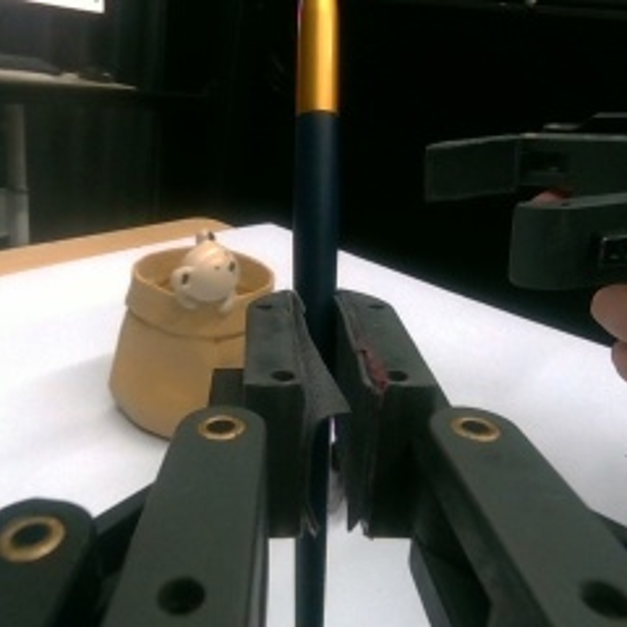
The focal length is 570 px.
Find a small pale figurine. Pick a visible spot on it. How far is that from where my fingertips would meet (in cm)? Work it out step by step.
Where the fingertips would meet: pixel (307, 352), depth ≈ 11.4 cm
Small pale figurine: pixel (207, 275), depth ≈ 24.5 cm
Ahead = object depth - fingertip depth = 24.5 - 11.4 = 13.1 cm
Right of the fingertips ≈ -3.2 cm
Down from the fingertips ≈ -2.4 cm
Total distance = √(ahead² + right² + down²) = √(13.1² + (-3.2)² + (-2.4)²) = 13.7 cm
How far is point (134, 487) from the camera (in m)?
0.26
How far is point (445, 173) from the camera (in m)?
0.25
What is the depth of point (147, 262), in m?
0.30
